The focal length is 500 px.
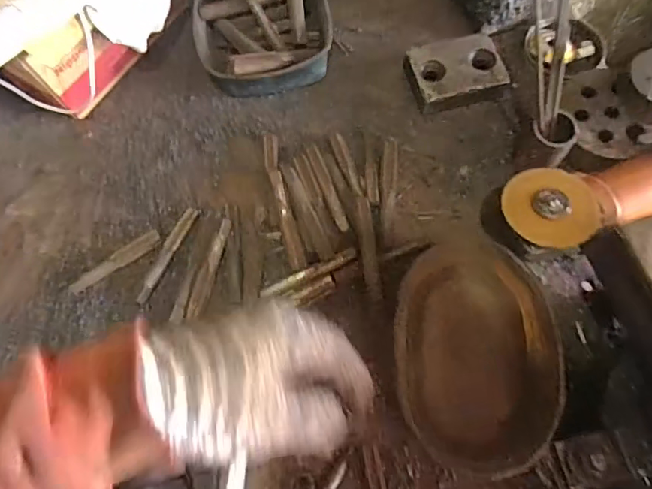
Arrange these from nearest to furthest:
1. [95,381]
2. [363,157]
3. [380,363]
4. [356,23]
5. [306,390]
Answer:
[95,381], [306,390], [380,363], [363,157], [356,23]

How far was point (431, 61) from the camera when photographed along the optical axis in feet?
1.79

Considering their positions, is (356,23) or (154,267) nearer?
(154,267)

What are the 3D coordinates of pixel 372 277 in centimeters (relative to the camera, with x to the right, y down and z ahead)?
(4.5, 3.1, 48.7)

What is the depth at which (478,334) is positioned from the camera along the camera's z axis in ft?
1.55

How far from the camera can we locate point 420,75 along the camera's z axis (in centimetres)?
54.6

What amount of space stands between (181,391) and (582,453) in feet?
0.97

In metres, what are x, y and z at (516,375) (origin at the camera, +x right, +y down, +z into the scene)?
(0.173, 0.118, 0.457)

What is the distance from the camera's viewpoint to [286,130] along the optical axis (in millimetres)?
562

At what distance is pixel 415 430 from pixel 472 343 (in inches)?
3.73

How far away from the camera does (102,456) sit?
25.1 cm

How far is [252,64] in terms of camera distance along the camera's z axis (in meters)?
0.52

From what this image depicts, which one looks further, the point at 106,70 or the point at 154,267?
the point at 106,70

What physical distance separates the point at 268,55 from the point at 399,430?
0.40 meters

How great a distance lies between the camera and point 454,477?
0.45m

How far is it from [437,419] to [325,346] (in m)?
0.20

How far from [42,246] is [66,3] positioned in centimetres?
24.8

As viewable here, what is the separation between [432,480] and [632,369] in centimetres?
19.3

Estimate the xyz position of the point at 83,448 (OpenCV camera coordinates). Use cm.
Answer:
(-11.3, 9.5, 24.7)

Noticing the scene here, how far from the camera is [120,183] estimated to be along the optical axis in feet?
1.85

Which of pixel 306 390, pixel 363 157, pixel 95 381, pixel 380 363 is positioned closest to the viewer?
pixel 95 381

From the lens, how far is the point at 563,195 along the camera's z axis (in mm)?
417
